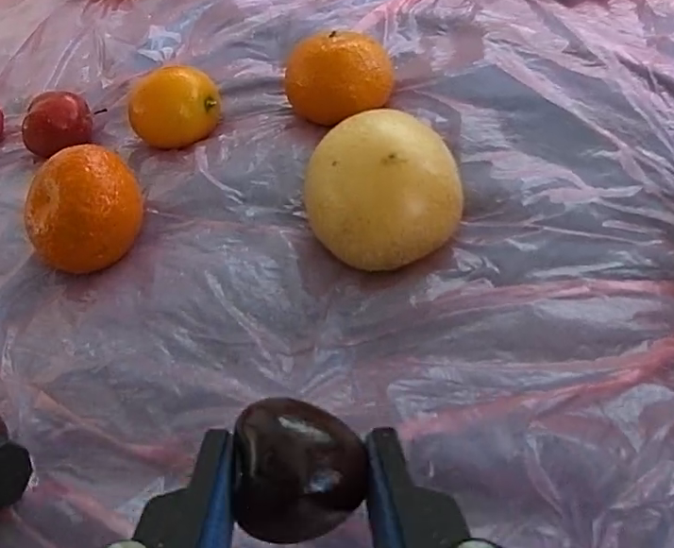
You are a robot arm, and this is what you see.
Operator: point (405,367) further than 32 centimetres from cam
Answer yes or no.
Robot: No
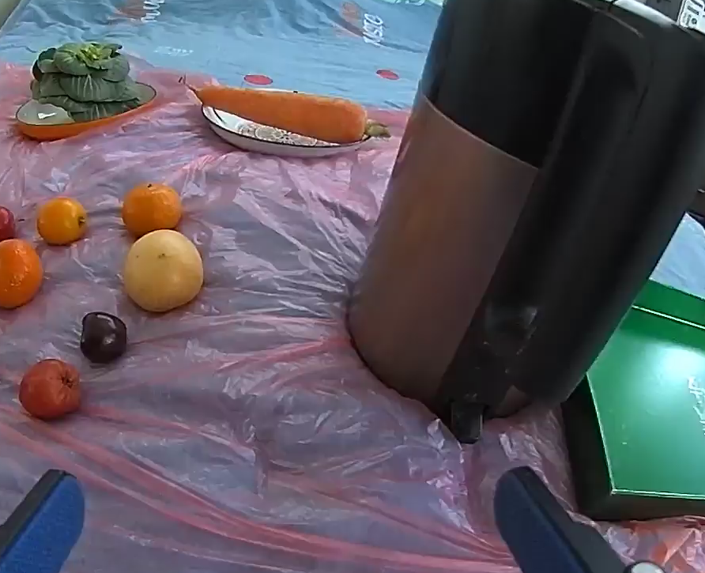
Operator: point (473,565) further than 10 centimetres from cam
Answer yes or no.
Robot: Yes
